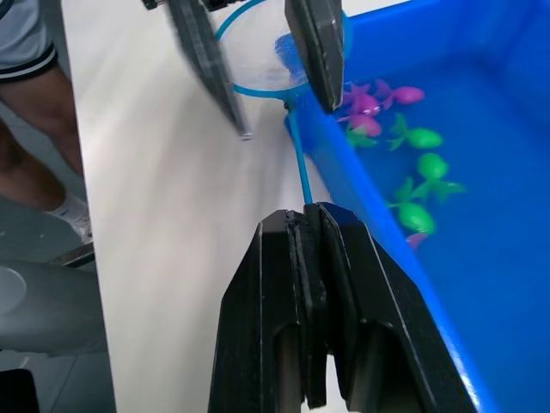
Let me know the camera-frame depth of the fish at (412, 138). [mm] 235 millimetres
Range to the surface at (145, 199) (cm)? 26.4 centimetres
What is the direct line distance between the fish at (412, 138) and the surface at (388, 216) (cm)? 11.2 centimetres
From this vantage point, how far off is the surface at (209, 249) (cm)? 23.5 centimetres
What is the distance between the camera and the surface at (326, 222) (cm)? 7.9 centimetres
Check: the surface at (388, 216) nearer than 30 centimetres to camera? yes
